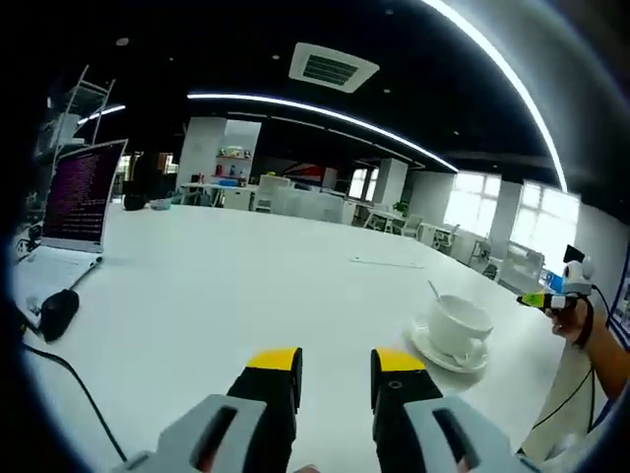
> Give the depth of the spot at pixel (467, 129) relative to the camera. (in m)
2.43m
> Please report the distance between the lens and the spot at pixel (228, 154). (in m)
3.20m
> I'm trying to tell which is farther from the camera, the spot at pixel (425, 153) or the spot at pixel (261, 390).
the spot at pixel (425, 153)
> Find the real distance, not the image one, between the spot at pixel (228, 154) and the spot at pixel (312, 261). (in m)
3.79m
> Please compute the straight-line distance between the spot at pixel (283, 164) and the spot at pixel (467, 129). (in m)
4.34m
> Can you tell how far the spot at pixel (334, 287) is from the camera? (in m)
0.40m
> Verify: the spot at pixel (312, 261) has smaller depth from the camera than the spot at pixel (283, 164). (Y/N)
Y
